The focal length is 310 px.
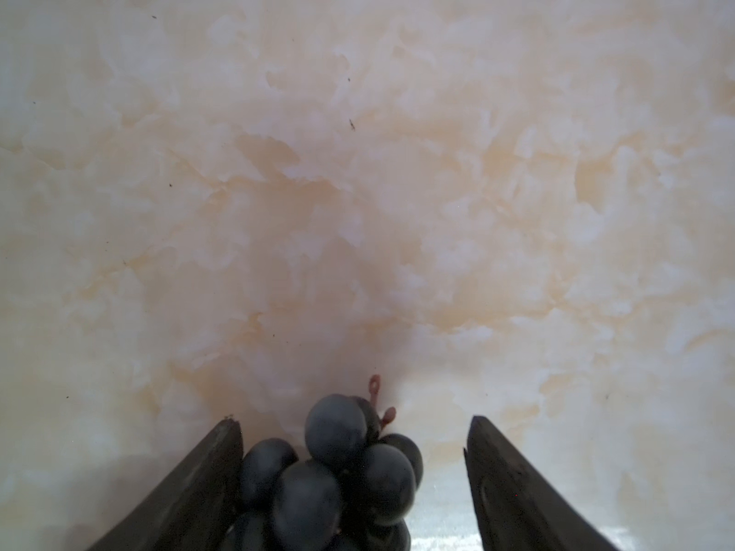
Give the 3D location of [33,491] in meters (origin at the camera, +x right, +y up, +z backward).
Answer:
(-0.146, -0.088, -0.129)

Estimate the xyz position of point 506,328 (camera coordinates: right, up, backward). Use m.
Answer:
(0.055, -0.020, -0.127)

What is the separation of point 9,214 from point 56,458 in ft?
0.34

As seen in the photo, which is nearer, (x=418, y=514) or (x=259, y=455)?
(x=259, y=455)

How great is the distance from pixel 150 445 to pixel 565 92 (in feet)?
0.72

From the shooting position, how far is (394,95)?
0.408 feet

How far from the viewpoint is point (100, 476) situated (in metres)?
0.13

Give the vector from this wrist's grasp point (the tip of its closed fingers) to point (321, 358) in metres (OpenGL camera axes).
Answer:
(-0.014, 0.015, -0.030)

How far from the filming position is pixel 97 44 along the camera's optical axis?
124 millimetres

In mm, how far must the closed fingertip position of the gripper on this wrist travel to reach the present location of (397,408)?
35

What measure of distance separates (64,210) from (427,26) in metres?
0.17

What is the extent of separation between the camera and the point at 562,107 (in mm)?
124

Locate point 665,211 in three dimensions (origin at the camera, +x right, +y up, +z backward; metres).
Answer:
(0.115, 0.023, -0.125)

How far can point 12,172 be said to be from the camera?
0.413 ft

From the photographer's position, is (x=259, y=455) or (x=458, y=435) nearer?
(x=259, y=455)

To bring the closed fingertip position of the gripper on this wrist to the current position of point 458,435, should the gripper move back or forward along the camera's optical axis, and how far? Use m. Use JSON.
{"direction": "forward", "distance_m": 0.031}

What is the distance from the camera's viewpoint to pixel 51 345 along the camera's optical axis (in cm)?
12.8

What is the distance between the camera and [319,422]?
8.8 centimetres

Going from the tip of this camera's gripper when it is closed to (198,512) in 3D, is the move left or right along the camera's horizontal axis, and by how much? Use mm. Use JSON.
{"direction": "left", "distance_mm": 34}

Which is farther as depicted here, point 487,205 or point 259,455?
point 487,205

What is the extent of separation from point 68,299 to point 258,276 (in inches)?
3.37

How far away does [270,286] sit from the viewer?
127 mm

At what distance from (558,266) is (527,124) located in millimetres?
54

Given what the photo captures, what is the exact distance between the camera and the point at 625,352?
4.99 inches

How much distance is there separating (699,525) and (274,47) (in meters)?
0.24
